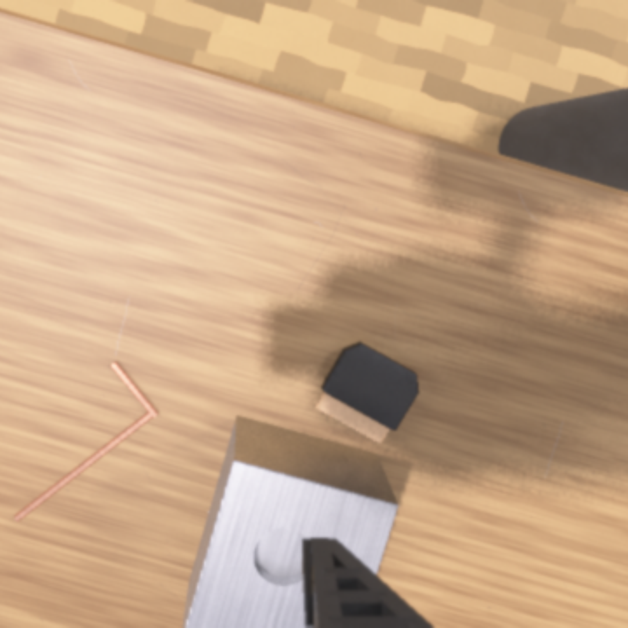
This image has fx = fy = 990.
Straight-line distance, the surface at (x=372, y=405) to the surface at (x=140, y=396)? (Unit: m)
0.097 m
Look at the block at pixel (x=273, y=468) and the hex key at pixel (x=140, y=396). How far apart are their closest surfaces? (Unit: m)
0.032 m
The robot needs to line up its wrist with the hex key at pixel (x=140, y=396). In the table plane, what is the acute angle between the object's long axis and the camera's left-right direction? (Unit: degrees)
38°
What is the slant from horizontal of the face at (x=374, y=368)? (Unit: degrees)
4°
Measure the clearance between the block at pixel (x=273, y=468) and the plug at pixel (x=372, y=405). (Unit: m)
0.006 m
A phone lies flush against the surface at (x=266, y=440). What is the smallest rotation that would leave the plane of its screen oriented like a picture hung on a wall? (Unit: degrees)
0°
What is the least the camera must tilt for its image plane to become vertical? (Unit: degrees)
81°
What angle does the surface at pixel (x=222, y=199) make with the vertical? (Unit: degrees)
90°
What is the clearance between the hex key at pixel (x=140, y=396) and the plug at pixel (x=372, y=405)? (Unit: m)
0.066 m
